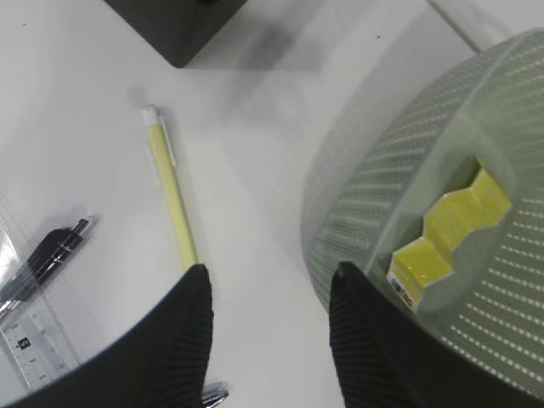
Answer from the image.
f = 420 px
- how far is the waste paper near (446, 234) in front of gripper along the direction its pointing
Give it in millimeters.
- Approximately 164 mm
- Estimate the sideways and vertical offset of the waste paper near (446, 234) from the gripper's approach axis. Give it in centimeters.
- 13.3 cm to the right / 8.6 cm down
